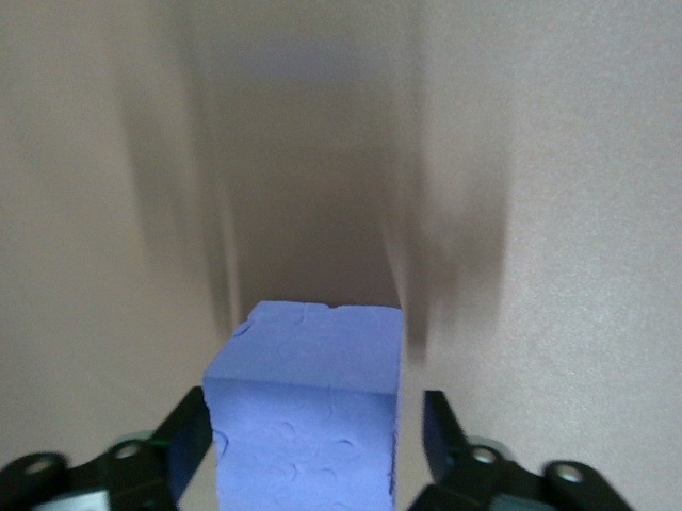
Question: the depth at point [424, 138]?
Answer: Approximately 14.4 centimeters.

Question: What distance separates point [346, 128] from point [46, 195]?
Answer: Somewhere around 15.2 centimeters.

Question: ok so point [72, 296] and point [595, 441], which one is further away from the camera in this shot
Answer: Point [72, 296], it's more distant.

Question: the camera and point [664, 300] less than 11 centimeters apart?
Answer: nope

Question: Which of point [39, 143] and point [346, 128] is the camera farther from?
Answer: Point [39, 143] lies farther out.

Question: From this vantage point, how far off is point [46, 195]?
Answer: Looks like 19.6 centimeters.

